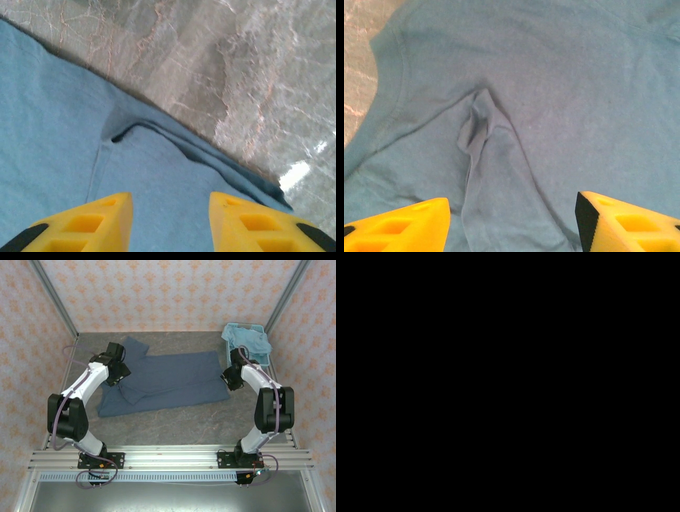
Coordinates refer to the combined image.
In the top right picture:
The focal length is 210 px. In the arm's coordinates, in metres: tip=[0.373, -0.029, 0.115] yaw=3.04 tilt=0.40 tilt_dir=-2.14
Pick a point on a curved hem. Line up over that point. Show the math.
Curved hem: at (394, 89)
Going straight down, the gripper lands at: (492, 152)
Error right in the image ~ -0.085 m
Error up in the image ~ 0.061 m
Image right, in the arm's axes = (cos(yaw), sin(yaw)) = (cos(3.04), sin(3.04)) = (-0.995, 0.101)
Image up, in the arm's axes = (-sin(yaw), cos(yaw)) = (-0.101, -0.995)
Move = error right * image right + error up * image up = -0.085 * (-0.995, 0.101) + 0.061 * (-0.101, -0.995) = (0.078, -0.069) m
New position = tip + move = (0.373, -0.029) + (0.078, -0.069) = (0.451, -0.098) m
Distance to move = sqrt(0.078**2 + (-0.069)**2) = 0.104 m
Lined up already (within 0.02 m)? 0.104 >= 0.02, so no
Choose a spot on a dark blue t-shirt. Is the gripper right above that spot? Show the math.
Dark blue t-shirt: at (569, 94)
Going straight down, the gripper lands at: (492, 152)
Error right in the image ~ 0.078 m
Error up in the image ~ 0.055 m
Image right, in the arm's axes = (cos(yaw), sin(yaw)) = (cos(3.04), sin(3.04)) = (-0.995, 0.101)
Image up, in the arm's axes = (-sin(yaw), cos(yaw)) = (-0.101, -0.995)
Move = error right * image right + error up * image up = 0.078 * (-0.995, 0.101) + 0.055 * (-0.101, -0.995) = (-0.083, -0.047) m
New position = tip + move = (0.373, -0.029) + (-0.083, -0.047) = (0.290, -0.076) m
Distance to move = sqrt((-0.083)**2 + (-0.047)**2) = 0.095 m
Lined up (within 0.02 m)? 0.095 >= 0.02, so no
